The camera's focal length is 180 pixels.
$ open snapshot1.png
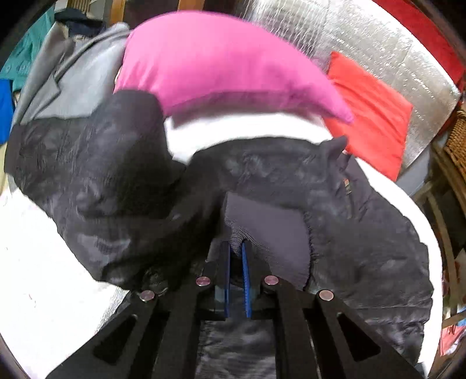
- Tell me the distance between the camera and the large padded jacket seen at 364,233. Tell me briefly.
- Maybe 18.6 centimeters.
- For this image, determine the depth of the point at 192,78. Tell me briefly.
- 15.2 centimeters or so.
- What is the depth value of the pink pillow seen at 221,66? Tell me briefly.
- 15.2 centimeters.
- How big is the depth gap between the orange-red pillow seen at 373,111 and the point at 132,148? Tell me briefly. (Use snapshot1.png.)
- Something like 27.1 centimeters.
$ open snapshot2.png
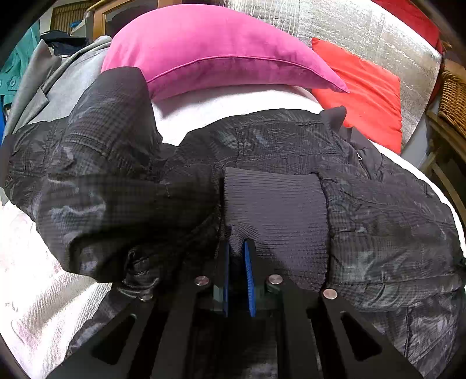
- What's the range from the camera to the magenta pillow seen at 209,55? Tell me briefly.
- Somewhere near 14.1 centimeters.
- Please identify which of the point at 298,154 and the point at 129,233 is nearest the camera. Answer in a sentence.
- The point at 129,233 is closer.
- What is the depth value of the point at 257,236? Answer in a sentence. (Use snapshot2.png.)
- It's 11.6 centimeters away.
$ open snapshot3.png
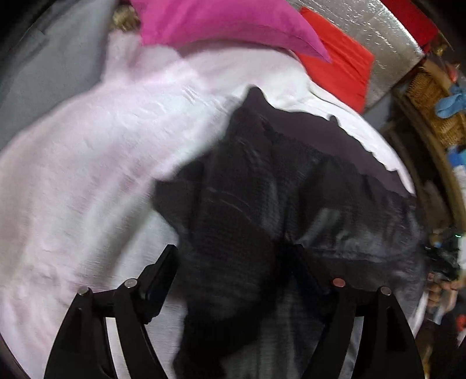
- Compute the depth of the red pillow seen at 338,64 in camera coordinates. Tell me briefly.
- Roughly 43.5 centimeters from the viewpoint.
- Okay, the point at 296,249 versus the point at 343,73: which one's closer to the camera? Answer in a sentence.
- The point at 296,249 is the nearer one.
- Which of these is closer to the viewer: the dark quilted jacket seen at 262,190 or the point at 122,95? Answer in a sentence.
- It looks like the dark quilted jacket seen at 262,190 is nearer.
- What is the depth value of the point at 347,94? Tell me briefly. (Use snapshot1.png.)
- 39.5 centimeters, roughly.
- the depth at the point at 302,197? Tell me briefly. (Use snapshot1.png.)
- Approximately 20.1 centimeters.
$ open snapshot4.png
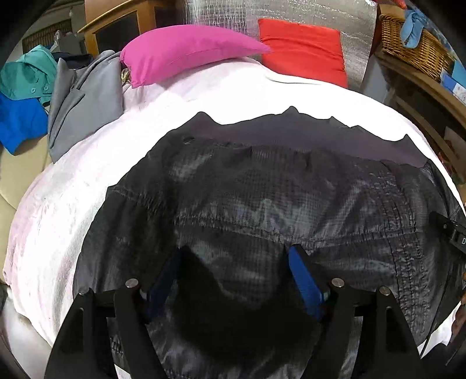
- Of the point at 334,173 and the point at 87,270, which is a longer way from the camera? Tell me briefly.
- Looks like the point at 334,173.
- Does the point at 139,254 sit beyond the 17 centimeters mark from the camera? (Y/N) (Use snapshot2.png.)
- N
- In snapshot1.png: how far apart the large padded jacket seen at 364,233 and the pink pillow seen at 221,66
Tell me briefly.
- Roughly 26.4 centimeters.
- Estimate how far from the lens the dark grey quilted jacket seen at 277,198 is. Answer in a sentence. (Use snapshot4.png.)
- The dark grey quilted jacket seen at 277,198 sits about 12.2 centimeters away.
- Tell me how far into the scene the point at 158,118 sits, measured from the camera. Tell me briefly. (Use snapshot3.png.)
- 16.7 centimeters.
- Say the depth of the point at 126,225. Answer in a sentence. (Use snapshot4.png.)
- That's 11.7 centimeters.
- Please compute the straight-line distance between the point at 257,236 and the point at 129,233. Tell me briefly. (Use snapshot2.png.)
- Best guess: 7.8 centimeters.
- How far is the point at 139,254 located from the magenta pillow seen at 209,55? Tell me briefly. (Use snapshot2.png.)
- About 19.0 centimeters.
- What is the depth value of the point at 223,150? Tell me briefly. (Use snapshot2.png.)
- 17.2 centimeters from the camera.
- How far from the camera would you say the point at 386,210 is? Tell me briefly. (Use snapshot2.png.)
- Roughly 13.0 centimeters from the viewpoint.
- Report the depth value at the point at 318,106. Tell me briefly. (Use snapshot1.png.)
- Around 22.5 centimeters.
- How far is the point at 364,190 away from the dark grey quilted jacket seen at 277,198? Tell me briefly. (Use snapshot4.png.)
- Close to 7.8 centimeters.
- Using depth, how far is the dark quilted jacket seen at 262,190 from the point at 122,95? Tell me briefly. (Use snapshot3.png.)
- Approximately 21.1 centimeters.
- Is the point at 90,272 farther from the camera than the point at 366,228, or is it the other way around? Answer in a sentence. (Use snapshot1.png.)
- The point at 366,228, it's more distant.
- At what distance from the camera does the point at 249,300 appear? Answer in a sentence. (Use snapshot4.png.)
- The camera is 9.0 centimeters from the point at 249,300.
